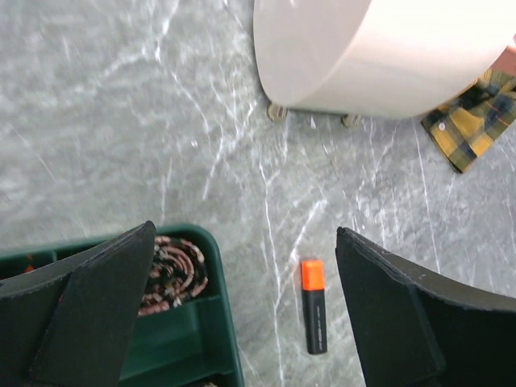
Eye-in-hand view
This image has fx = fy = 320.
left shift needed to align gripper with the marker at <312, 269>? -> no
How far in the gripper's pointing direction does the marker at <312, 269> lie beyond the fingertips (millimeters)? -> 91
